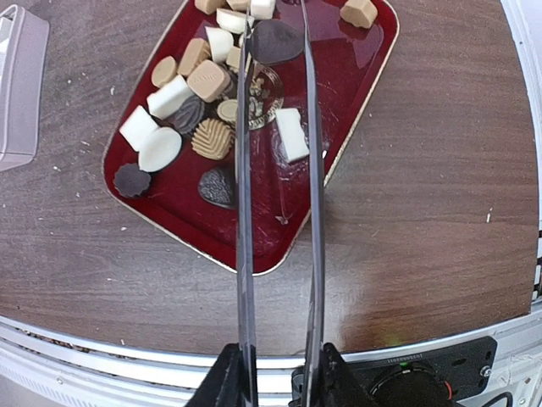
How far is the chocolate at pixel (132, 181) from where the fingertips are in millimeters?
Approximately 170mm
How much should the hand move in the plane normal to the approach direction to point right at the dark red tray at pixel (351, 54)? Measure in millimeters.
57mm right; 111mm up
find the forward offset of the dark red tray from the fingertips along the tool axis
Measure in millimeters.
Approximately 167mm
